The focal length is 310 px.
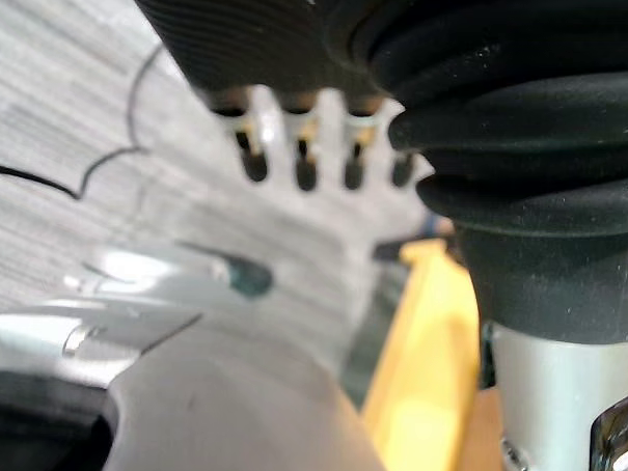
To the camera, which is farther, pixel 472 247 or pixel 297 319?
pixel 297 319

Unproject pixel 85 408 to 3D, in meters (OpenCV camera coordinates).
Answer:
(-0.071, 0.054, 0.096)

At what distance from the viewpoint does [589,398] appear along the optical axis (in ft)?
0.194

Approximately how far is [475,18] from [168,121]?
0.559 metres

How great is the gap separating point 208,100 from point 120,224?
44.7 centimetres

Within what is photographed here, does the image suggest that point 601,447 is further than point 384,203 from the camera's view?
No

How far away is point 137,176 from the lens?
492 mm

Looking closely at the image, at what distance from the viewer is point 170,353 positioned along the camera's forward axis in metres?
0.091

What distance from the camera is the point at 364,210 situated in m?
0.647

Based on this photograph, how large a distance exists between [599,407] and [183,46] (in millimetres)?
123

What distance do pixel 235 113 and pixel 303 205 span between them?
466mm

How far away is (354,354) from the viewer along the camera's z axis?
607mm

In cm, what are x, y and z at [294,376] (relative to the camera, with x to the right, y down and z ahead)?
(-0.6, 4.7, 10.2)

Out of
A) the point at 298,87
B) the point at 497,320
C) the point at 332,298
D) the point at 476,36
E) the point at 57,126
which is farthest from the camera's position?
the point at 332,298

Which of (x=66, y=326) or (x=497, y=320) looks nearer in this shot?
(x=497, y=320)

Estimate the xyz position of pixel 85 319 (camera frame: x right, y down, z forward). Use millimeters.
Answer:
(-83, 31, 115)

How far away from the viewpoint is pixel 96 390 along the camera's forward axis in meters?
0.097

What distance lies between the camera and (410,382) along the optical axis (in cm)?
43.0

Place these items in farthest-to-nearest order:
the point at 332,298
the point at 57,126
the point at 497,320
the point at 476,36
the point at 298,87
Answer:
the point at 332,298
the point at 57,126
the point at 298,87
the point at 497,320
the point at 476,36

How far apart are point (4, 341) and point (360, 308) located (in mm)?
569

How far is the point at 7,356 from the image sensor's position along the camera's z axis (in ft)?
0.319

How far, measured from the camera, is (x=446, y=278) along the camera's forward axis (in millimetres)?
479

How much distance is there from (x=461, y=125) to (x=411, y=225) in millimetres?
673
